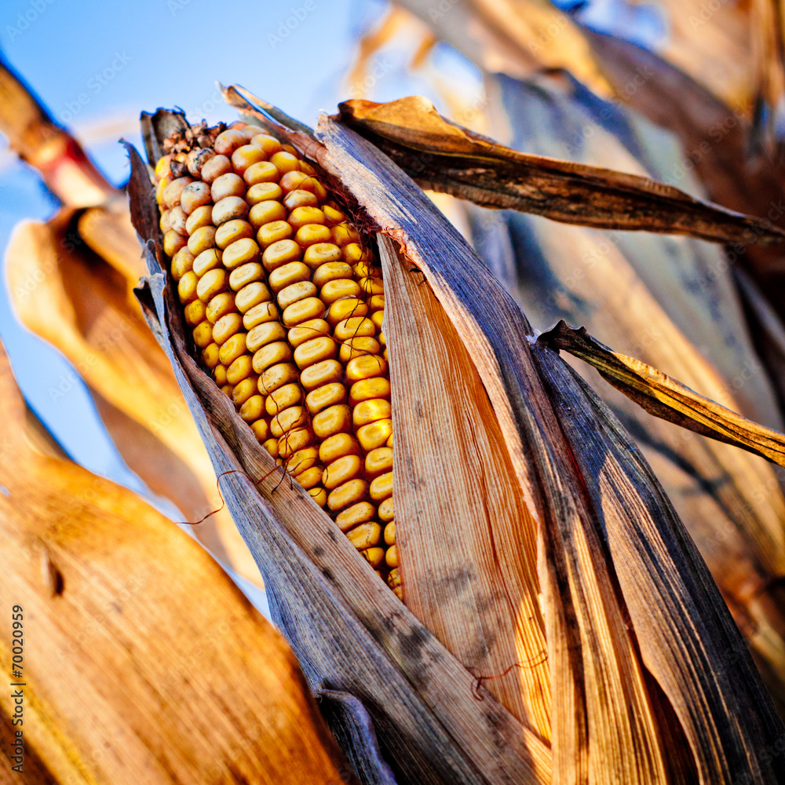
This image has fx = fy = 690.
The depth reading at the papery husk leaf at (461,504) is 5.4 in.
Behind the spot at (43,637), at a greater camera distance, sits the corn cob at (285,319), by 1.1 in.
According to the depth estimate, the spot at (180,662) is 4.9 in from the camera.
